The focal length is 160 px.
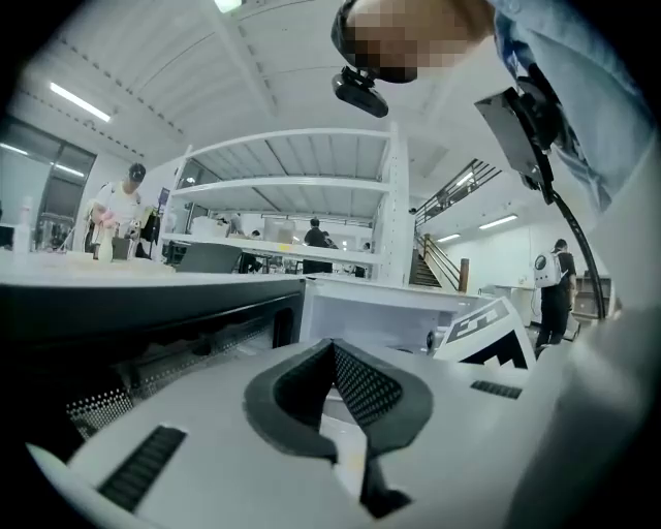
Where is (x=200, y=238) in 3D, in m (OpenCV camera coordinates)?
(-0.965, -0.196, 0.952)

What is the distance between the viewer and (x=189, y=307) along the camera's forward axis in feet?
0.241

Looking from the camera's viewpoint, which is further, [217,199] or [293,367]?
[217,199]

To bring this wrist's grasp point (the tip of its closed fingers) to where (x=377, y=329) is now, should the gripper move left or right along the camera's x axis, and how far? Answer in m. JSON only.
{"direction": "right", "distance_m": 0.149}

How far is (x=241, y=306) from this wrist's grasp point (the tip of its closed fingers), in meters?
0.085

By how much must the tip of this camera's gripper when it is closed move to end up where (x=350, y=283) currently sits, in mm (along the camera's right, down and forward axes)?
(25, -21, 150)

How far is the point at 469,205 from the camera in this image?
2.944m

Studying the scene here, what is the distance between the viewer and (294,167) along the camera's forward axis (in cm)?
134.8

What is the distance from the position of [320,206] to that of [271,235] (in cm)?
47.4

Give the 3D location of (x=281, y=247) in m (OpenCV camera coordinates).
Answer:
(-0.278, -0.096, 0.849)

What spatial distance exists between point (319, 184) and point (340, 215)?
1.969ft

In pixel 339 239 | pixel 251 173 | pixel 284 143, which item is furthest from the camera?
pixel 339 239

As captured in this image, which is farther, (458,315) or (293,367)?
(458,315)

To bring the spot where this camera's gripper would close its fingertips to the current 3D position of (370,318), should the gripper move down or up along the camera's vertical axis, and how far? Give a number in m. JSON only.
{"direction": "down", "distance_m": 0.131}

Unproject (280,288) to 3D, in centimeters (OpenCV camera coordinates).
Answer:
(-5.9, 2.9, 17.6)

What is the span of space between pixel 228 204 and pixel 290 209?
0.628 metres

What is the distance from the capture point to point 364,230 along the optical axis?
5.575 m

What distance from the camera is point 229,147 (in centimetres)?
99.7

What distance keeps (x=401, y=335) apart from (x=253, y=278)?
468mm

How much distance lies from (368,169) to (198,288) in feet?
4.996

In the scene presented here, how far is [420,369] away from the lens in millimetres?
62

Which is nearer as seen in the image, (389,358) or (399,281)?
(389,358)

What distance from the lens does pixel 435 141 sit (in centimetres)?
134.1

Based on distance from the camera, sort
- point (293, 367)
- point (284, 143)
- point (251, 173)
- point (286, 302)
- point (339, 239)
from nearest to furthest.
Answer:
point (293, 367) < point (286, 302) < point (284, 143) < point (251, 173) < point (339, 239)

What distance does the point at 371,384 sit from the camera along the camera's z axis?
0.066m

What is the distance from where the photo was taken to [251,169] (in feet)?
4.557

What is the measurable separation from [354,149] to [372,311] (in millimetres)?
1161
